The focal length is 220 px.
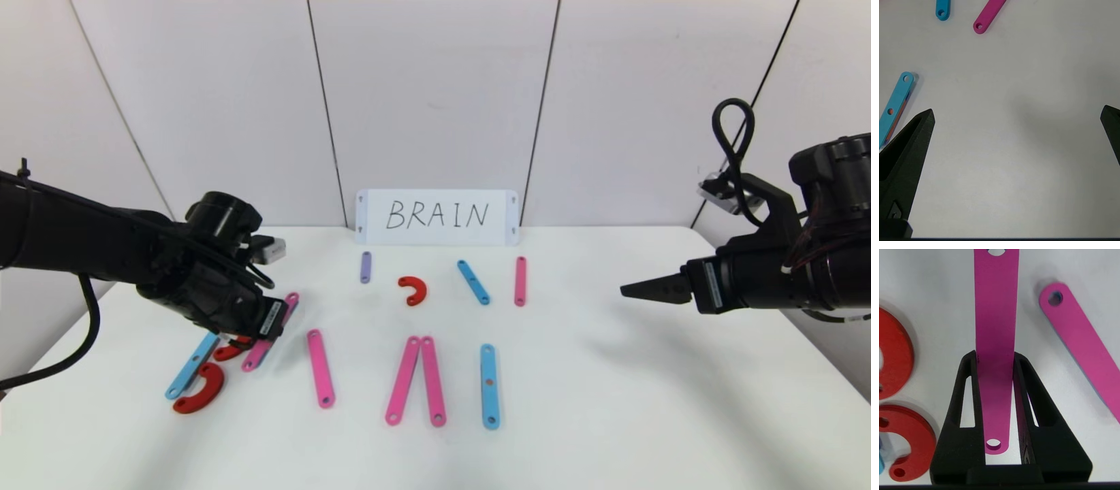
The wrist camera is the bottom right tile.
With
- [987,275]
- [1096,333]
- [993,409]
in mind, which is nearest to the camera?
[987,275]

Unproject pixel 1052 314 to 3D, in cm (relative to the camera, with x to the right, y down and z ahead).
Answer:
(3.4, -3.5, 14.2)

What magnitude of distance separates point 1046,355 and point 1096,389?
47 mm

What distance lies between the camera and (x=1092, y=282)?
146 mm

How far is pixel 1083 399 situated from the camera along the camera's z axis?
0.175 metres

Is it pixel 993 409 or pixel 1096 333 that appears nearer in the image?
pixel 993 409

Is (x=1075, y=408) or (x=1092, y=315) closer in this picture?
(x=1092, y=315)

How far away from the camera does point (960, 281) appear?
13.7 cm

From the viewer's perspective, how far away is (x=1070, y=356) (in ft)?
0.530

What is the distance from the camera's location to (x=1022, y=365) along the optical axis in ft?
0.386

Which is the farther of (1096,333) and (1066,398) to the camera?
(1066,398)

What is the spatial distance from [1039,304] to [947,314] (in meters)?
0.061

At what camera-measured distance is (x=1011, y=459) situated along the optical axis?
7.43 inches

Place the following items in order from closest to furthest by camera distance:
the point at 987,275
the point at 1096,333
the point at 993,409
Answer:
the point at 987,275, the point at 993,409, the point at 1096,333

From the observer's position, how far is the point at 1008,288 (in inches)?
3.94

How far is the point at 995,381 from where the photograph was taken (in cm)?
12.2

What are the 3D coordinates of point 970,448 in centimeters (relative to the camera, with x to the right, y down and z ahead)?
(-1.0, 2.6, 7.1)

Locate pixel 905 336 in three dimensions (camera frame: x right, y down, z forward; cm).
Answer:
(-6.3, -2.2, 13.9)

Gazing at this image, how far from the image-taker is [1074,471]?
6.6 cm

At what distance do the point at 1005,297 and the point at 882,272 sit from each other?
87mm

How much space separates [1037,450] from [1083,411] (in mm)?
120

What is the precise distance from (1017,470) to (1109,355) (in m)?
0.123

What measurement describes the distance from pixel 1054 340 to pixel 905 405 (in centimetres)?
12.3
